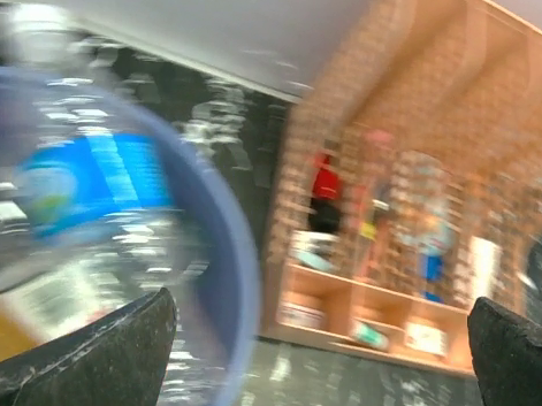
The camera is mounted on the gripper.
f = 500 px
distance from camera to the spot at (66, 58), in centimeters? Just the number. 27.1
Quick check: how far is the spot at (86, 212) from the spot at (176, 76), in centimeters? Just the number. 43.1
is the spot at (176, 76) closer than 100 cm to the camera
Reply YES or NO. YES.
